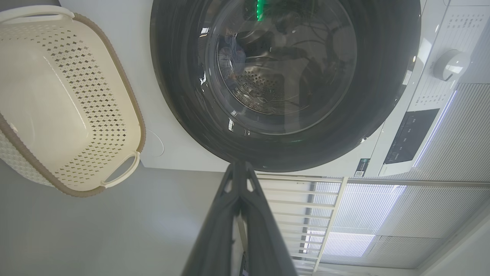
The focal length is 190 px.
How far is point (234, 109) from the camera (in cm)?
44.4
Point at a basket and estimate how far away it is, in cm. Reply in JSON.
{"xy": [57, 115], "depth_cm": 38.4}
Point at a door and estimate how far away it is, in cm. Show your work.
Location: (183, 100)
Edges: (159, 86), (400, 86)
Size in pixels = 400 - 159 = 241 px
Real size: about 44.9 cm
Distance from the camera = focal length * real size / size in pixels = 190 * 44.9 / 241 = 35.4 cm
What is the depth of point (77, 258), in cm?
40.2
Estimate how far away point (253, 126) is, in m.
0.45
